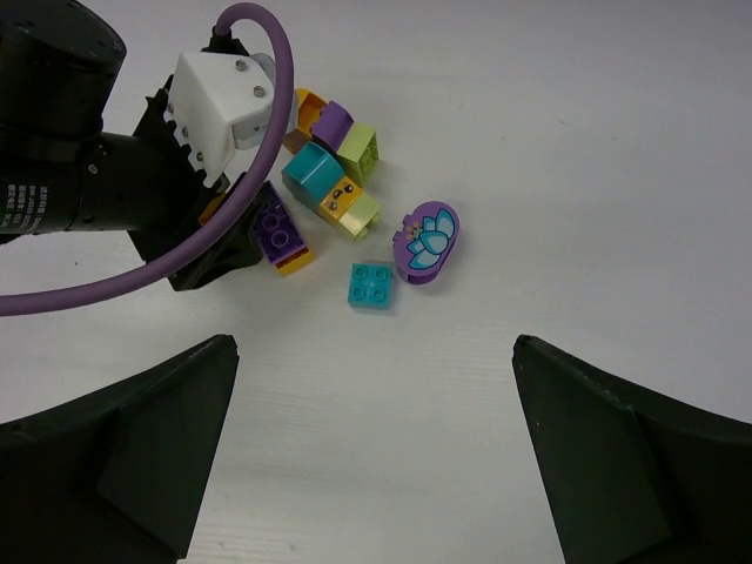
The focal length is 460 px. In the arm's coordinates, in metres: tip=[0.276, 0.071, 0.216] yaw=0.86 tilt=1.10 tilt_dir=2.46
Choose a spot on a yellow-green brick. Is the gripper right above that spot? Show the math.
Yellow-green brick: at (358, 152)
Where the gripper would land: (394, 374)
Error right in the image ≈ -0.024 m
Error up in the image ≈ 0.167 m
Image right, in the arm's axes = (cos(yaw), sin(yaw)) = (cos(0.86), sin(0.86)) = (0.652, 0.758)
Image up, in the arm's axes = (-sin(yaw), cos(yaw)) = (-0.758, 0.652)
Move = error right × image right + error up × image up = -0.024 × (0.652, 0.758) + 0.167 × (-0.758, 0.652) = (-0.142, 0.091) m
Goal = tip + move = (0.276, 0.071) + (-0.142, 0.091) = (0.134, 0.162) m
Length of the move = √((-0.142)² + 0.091²) = 0.169 m
Lined up (within 0.02 m)? 0.169 ≥ 0.02, so no
